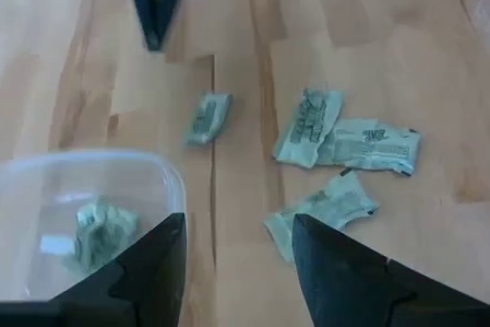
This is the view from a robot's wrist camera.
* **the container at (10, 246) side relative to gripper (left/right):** Left.
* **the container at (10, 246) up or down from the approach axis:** Down.
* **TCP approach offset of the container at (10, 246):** 118 millimetres.
